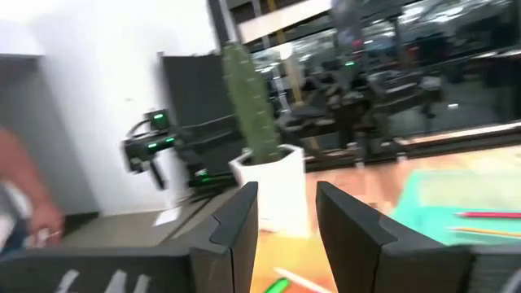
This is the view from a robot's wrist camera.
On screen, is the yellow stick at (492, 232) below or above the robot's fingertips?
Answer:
Below.
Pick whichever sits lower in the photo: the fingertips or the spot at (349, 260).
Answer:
The spot at (349, 260).
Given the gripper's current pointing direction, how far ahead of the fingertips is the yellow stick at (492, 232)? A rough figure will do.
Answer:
204 mm.
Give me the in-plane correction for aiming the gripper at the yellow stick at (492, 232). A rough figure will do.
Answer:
Right: 304 mm, then down: 183 mm.
